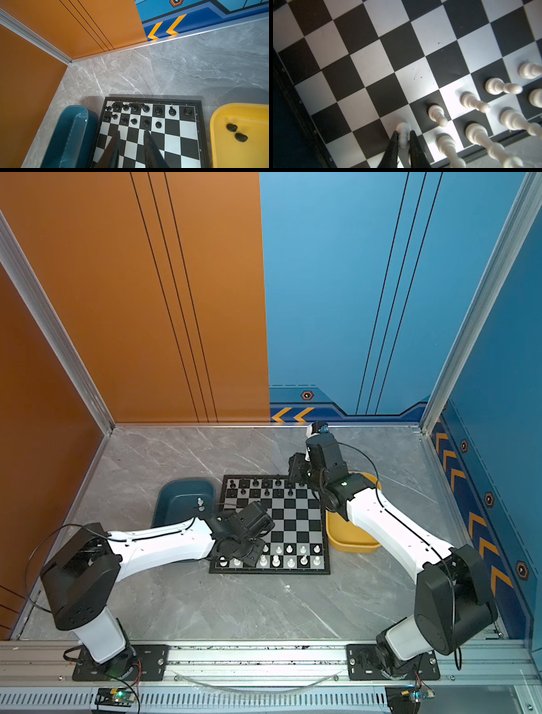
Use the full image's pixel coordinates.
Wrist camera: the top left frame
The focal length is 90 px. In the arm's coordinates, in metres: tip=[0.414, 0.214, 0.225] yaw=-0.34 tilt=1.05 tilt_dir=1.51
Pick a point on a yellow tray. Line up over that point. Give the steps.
Yellow tray: at (240, 152)
Going straight down, the gripper lands at: (162, 136)
Error right in the picture ≈ 0.147 m
Error up in the picture ≈ -0.028 m
Picture right, in the arm's axes = (cos(yaw), sin(yaw)) = (cos(-0.34), sin(-0.34)) = (0.943, -0.333)
Picture up, in the arm's axes = (-sin(yaw), cos(yaw)) = (0.333, 0.943)
Move = error right × picture right + error up × picture up = 0.147 × (0.943, -0.333) + (-0.028) × (0.333, 0.943) = (0.129, -0.075) m
Target = tip + move = (0.414, 0.214) + (0.129, -0.075) = (0.543, 0.139) m
Distance to move = √(0.129² + (-0.075)²) = 0.149 m
Lined up already (within 0.02 m)? 0.149 ≥ 0.02, so no
